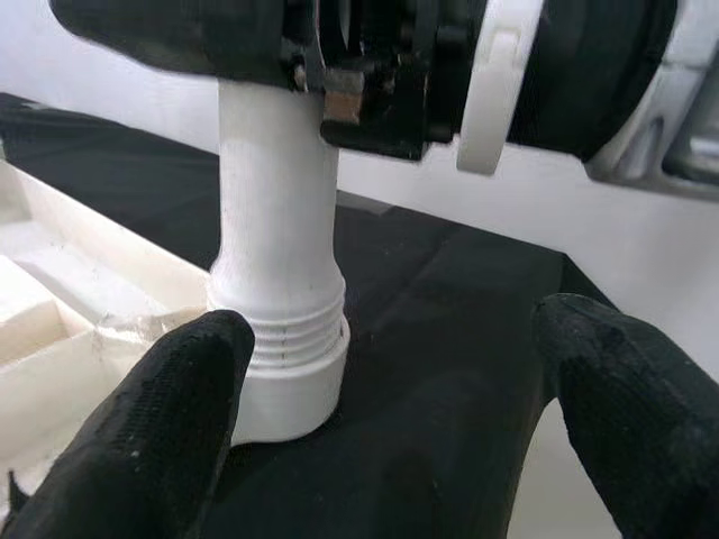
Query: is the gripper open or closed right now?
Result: it's open, with a wide gap between the two dark fingers.
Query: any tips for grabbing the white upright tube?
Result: grip it squarely around the smooth part of its side and close gently so it doesn't tip or slip.
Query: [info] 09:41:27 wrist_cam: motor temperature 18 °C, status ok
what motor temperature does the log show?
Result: 18 °c
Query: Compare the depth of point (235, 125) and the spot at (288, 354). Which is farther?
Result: The spot at (288, 354)
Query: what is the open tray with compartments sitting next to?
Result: it's next to the white ribbed tube, on the tube's left.
